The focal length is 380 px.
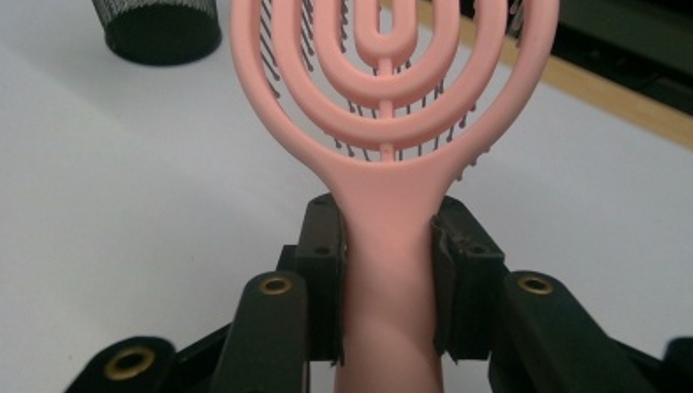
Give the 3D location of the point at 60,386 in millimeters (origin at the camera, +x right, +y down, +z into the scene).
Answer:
(-111, 74, 147)

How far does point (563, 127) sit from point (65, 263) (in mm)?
328

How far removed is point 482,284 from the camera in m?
0.073

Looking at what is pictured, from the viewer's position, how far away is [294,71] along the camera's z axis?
0.094 metres

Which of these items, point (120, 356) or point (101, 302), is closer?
point (120, 356)

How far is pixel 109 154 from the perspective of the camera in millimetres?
219

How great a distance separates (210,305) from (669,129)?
40.4 centimetres

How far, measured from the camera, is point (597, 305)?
0.648ft

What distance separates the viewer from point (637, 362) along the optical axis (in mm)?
61

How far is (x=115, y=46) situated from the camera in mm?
272

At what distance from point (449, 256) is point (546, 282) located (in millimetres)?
18

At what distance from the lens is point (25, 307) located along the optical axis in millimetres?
163

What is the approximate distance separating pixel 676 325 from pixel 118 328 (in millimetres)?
272

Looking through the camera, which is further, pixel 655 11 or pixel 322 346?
pixel 655 11

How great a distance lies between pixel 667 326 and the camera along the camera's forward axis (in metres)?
0.195

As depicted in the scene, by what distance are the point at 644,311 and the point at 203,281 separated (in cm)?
22.7

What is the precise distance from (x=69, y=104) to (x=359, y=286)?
24.5 centimetres

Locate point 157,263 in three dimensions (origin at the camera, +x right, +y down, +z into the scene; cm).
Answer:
(-9.1, 3.2, 18.3)

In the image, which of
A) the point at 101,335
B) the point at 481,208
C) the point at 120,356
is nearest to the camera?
the point at 120,356

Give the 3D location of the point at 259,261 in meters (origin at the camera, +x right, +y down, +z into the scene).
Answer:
(-0.043, 0.033, 0.190)

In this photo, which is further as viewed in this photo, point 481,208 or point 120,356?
point 481,208

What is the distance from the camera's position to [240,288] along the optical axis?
18.1cm

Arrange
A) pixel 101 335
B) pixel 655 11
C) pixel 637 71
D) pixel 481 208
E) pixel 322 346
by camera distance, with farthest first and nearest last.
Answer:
1. pixel 637 71
2. pixel 655 11
3. pixel 481 208
4. pixel 101 335
5. pixel 322 346
